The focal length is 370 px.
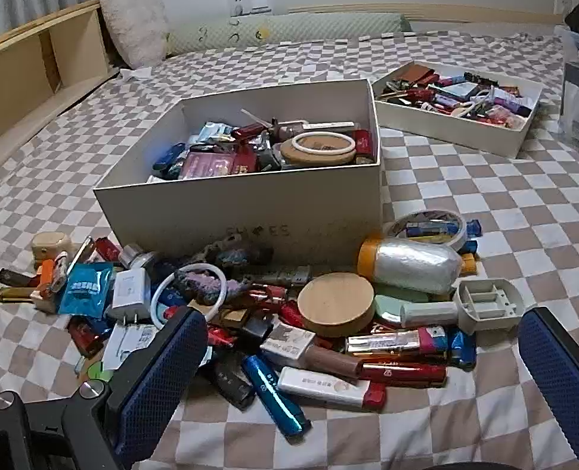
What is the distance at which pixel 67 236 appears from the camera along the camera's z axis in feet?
1.433

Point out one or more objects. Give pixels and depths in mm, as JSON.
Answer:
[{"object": "silver-wrapped bottle", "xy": [412, 265], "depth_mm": 297}, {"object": "round wooden lid", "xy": [336, 304], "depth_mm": 305}, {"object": "blue tube", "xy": [275, 394], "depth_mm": 267}]

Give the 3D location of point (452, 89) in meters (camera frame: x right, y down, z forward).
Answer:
(0.322, -0.294, 0.647)

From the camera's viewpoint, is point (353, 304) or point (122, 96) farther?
point (122, 96)

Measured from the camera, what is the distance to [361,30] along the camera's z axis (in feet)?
3.637

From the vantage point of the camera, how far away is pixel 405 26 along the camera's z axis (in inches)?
44.35

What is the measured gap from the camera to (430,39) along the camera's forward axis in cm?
101.9

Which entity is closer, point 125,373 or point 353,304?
point 125,373

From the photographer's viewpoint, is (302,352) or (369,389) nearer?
(369,389)

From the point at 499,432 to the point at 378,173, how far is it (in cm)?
23.2

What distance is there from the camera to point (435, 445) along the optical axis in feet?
0.716

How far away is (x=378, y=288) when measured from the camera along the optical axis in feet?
1.077

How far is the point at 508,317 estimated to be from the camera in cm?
25.5

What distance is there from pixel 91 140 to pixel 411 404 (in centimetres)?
82.2

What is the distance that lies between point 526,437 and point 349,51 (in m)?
1.066

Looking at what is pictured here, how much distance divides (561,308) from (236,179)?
0.320 m

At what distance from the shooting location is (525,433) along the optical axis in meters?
0.198

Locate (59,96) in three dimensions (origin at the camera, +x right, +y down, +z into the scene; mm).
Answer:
(-849, -454, 1058)
